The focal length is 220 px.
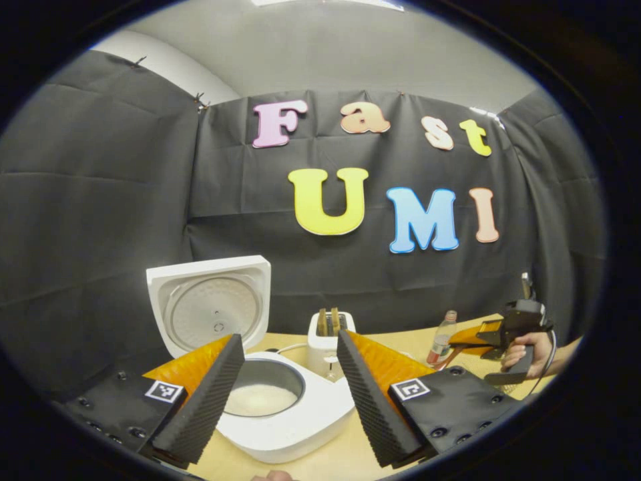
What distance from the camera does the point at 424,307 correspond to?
2.983 feet

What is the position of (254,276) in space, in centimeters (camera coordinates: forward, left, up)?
(42.5, 13.8, -8.6)

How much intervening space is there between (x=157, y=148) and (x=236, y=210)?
0.538m

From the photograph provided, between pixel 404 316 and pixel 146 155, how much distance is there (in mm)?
1457

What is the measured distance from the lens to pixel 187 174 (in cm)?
90.3

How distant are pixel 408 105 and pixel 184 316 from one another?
1406 mm

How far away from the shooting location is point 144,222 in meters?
0.648

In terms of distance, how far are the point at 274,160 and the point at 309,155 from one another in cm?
16.9

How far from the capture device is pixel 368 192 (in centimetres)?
92.9

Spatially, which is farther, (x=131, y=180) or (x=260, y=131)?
(x=260, y=131)

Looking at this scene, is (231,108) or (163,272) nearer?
(163,272)

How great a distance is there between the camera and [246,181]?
3.093 feet

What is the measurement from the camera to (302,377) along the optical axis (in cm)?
37.3

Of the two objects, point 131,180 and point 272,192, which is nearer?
point 131,180

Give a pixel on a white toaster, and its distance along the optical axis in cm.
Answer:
[330,334], 57.7 cm

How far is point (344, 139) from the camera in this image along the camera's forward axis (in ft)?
3.052

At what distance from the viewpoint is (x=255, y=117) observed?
37.19 inches

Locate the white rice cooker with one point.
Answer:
(286, 414)

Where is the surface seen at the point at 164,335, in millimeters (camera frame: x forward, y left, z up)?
(283, 285, -207)
